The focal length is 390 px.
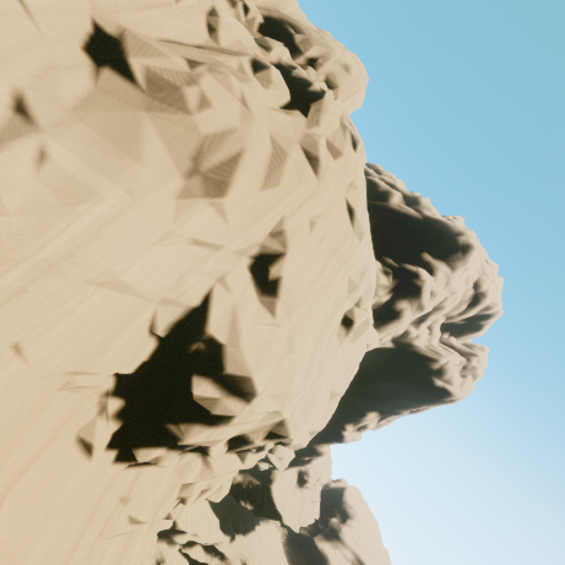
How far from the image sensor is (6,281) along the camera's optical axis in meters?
5.29

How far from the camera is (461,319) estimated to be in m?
41.0

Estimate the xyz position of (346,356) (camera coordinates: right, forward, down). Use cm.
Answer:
(250, 1573, 293)

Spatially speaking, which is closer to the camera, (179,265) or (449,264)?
(179,265)

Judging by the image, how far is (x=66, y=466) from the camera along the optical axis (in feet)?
27.6

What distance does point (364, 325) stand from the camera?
52.3 ft

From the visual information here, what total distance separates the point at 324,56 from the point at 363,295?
45.4ft

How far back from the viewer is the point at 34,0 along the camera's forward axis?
717 cm

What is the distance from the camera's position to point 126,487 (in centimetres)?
1004

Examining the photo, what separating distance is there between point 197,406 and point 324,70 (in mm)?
18274

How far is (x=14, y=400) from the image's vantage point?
6.47 meters

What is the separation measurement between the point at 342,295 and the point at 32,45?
11.1m

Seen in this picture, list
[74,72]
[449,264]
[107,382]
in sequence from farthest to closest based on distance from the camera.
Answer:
[449,264]
[107,382]
[74,72]

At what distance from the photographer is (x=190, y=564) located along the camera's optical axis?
42088 millimetres

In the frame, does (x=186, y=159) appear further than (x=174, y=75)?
No

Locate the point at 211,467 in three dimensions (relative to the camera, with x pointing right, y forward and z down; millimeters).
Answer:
(-2315, 12491, 6004)

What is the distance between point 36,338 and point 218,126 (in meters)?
5.89

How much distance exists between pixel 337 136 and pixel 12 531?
14098 mm

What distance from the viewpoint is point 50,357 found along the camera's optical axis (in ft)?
22.3

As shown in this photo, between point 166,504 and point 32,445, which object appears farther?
point 166,504

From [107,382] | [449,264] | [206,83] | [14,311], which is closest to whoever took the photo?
[14,311]

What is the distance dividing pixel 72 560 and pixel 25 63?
10283 millimetres

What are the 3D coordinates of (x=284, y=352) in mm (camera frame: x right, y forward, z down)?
(55, 11505, 2055)
